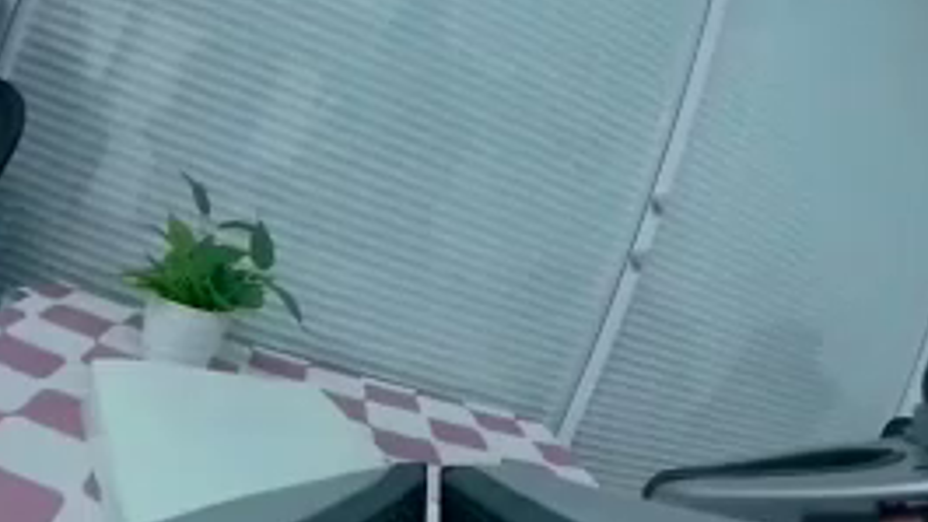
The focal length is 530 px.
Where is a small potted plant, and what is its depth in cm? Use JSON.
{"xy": [215, 268], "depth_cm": 57.4}
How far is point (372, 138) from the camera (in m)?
0.798
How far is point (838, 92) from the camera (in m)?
0.998
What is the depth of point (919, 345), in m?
1.167
